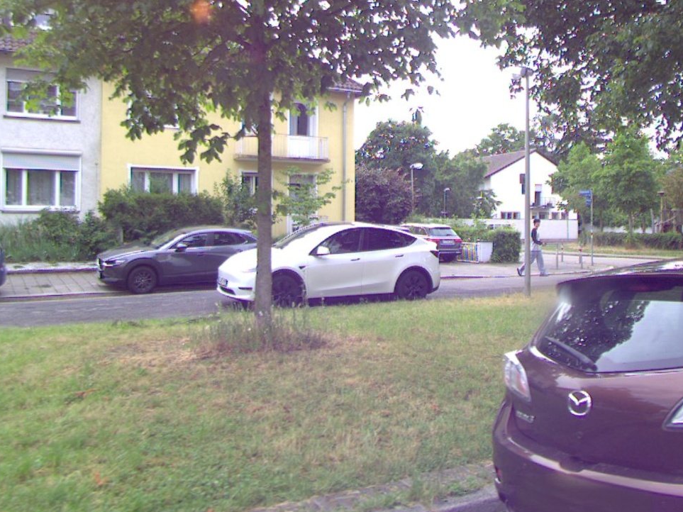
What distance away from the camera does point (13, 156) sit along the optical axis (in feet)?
76.0

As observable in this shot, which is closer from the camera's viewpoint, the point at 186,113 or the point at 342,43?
the point at 342,43

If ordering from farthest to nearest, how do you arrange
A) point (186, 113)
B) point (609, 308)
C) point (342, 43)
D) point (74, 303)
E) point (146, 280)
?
point (146, 280), point (74, 303), point (186, 113), point (342, 43), point (609, 308)

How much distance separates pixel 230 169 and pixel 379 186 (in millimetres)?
12539

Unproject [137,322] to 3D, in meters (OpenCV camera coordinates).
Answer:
(-3.05, 0.94, 10.69)

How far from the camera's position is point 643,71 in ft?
40.9

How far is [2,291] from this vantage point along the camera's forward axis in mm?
16603

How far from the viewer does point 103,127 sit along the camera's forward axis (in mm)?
24263

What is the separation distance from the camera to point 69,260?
21.5 m

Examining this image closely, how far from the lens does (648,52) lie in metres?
12.9

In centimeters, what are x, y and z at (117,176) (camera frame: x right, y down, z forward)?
(-778, -269, 2454)

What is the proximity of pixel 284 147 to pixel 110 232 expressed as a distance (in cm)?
829

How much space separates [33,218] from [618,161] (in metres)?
30.7

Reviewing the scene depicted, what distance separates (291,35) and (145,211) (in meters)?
16.6

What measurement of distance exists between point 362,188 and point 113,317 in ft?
83.3

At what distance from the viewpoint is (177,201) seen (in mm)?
21397

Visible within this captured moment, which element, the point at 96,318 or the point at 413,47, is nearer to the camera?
the point at 413,47

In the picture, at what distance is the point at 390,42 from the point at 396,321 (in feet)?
13.3

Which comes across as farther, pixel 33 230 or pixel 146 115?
pixel 33 230

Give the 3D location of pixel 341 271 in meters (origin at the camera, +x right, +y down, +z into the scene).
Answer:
(0.00, 0.29, 13.68)

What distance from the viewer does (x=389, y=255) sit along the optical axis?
46.5ft

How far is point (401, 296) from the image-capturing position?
14.1 metres

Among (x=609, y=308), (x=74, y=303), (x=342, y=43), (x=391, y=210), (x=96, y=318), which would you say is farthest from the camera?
(x=391, y=210)
